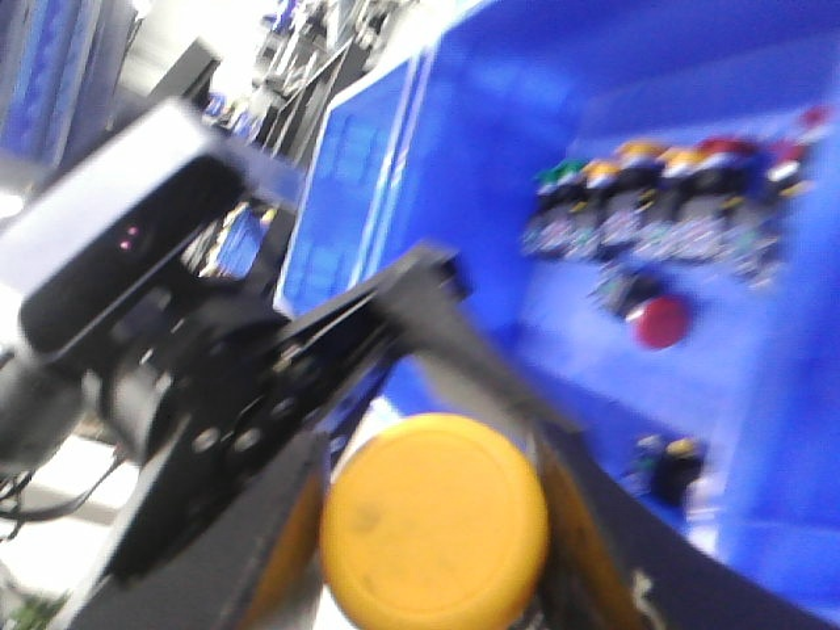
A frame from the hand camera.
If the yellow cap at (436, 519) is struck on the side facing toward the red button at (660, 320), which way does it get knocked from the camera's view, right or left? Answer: left
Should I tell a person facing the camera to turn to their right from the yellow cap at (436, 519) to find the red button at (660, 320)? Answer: no
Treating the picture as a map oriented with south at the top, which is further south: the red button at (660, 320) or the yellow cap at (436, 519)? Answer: the red button
